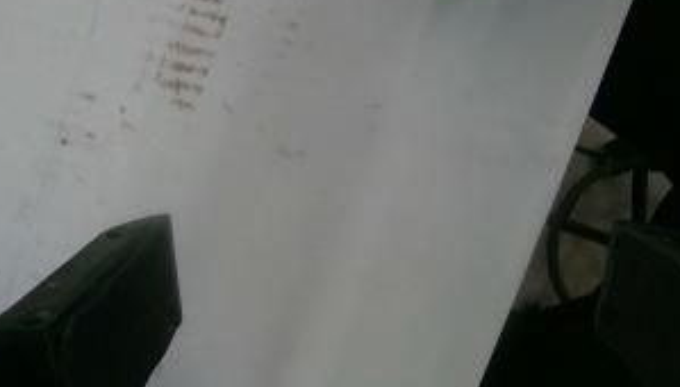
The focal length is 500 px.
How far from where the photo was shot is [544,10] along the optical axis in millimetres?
336

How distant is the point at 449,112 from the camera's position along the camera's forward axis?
332 millimetres

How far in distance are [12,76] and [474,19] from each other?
301 mm

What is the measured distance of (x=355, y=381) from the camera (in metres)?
0.326

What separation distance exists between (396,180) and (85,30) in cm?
22.2

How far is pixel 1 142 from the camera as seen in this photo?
1.016 feet

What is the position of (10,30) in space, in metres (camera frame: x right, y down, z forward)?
(-0.208, -0.102, 0.310)

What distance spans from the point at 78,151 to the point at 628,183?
1214mm

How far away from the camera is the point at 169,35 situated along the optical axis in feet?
1.044

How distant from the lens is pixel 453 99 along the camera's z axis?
33.2 centimetres

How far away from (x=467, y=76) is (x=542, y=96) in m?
0.053

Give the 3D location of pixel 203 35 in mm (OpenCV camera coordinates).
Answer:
(-88, -102, 320)

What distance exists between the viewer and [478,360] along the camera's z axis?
332mm

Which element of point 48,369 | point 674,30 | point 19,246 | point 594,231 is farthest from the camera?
point 594,231

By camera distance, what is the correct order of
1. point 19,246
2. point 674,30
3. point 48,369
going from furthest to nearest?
1. point 674,30
2. point 19,246
3. point 48,369

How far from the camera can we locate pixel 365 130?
32.8cm

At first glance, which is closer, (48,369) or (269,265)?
(48,369)

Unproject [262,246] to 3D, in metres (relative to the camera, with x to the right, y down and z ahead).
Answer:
(-0.051, 0.035, 0.322)

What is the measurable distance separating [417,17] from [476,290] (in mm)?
186

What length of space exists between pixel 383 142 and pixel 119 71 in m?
0.176

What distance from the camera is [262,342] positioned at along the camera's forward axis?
32.1 centimetres

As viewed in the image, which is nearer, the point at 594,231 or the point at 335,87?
the point at 335,87

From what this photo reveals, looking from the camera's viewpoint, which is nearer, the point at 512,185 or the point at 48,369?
the point at 48,369
